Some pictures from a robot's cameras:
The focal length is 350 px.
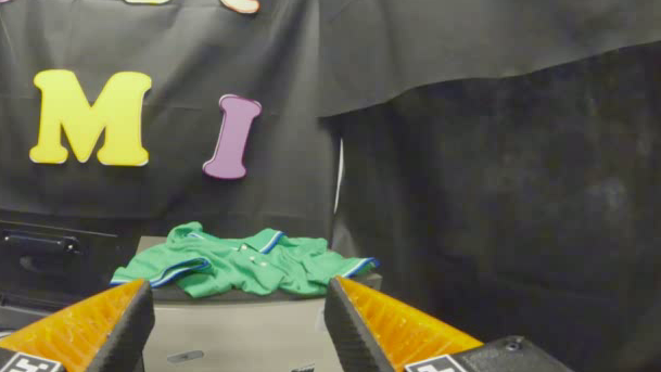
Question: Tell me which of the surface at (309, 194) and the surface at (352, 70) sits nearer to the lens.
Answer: The surface at (352, 70)

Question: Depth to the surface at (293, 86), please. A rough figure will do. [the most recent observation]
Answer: 109 cm

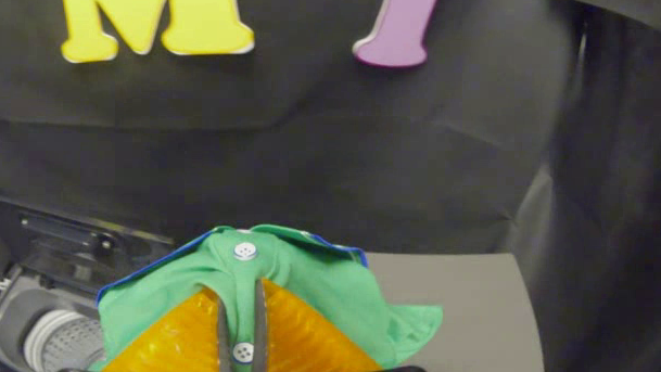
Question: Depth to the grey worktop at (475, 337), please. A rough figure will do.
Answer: 30 cm

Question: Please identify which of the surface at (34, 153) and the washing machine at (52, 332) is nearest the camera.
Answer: The washing machine at (52, 332)

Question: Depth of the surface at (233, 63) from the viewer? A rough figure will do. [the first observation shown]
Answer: 98 cm

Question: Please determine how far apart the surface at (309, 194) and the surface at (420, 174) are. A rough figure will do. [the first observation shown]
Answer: 43 cm

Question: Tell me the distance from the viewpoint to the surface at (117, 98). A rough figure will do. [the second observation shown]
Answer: 54 cm

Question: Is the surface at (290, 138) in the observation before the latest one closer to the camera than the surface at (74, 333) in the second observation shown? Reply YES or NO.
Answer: NO

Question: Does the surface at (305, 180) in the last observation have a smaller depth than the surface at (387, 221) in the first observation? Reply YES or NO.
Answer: YES

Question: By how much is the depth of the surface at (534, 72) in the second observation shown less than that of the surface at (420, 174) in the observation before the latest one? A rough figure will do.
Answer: 31 cm

